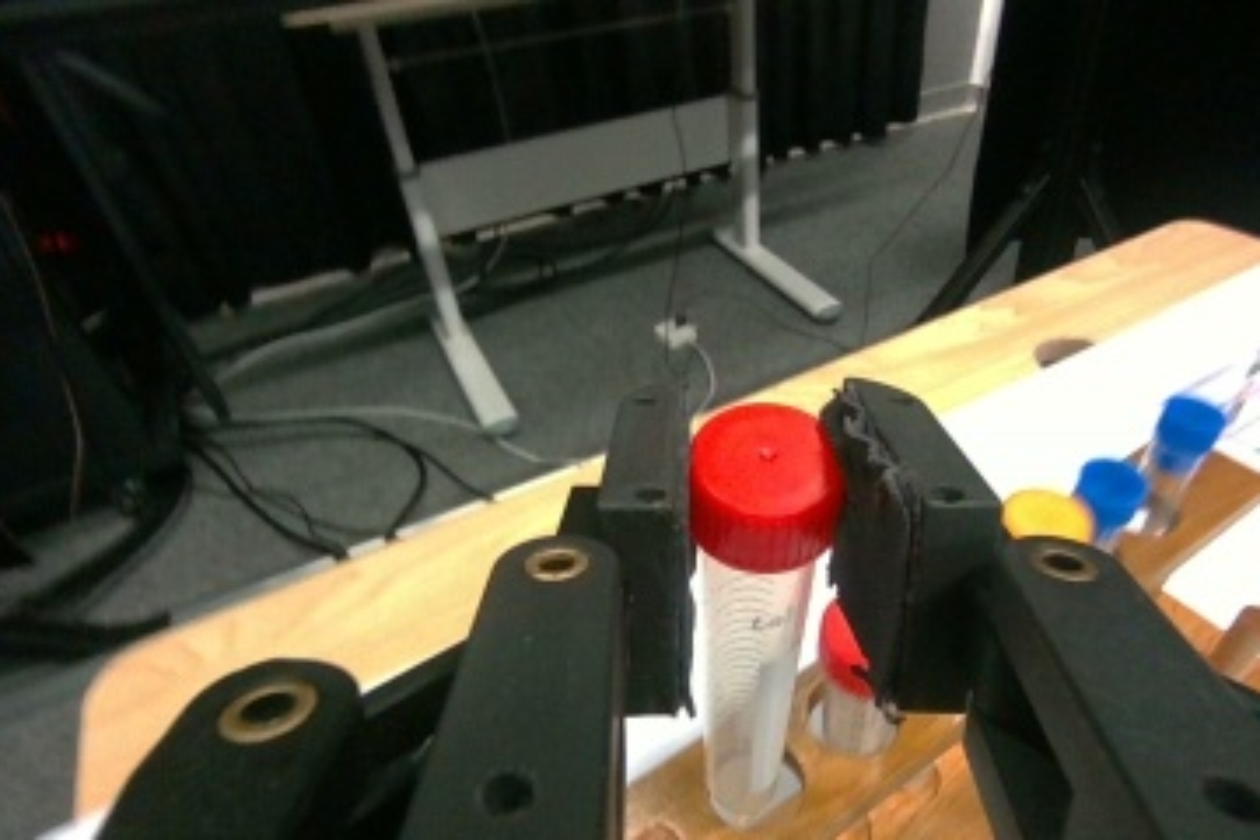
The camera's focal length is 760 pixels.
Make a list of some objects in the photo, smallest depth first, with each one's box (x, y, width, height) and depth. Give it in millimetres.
1. blue-capped tube: [1074, 458, 74, 92], 194 mm
2. blue-capped tube: [1138, 396, 90, 140], 211 mm
3. grey metal table frame: [284, 0, 560, 434], 1422 mm

